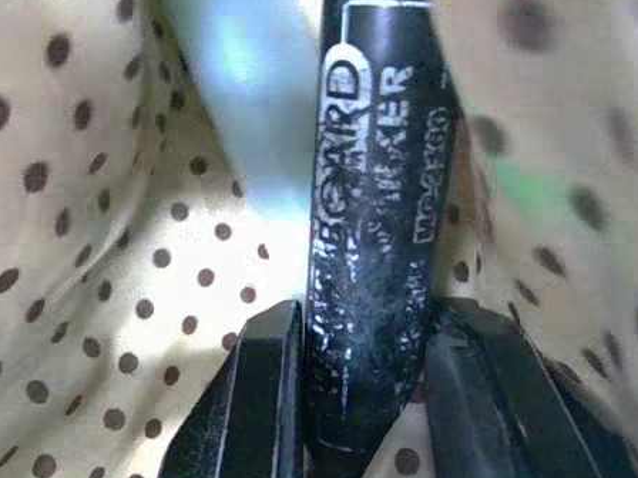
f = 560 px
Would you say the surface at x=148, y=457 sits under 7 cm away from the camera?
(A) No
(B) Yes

A

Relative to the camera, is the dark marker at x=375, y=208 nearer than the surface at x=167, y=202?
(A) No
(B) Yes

B

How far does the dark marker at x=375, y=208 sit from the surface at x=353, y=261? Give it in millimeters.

9 mm

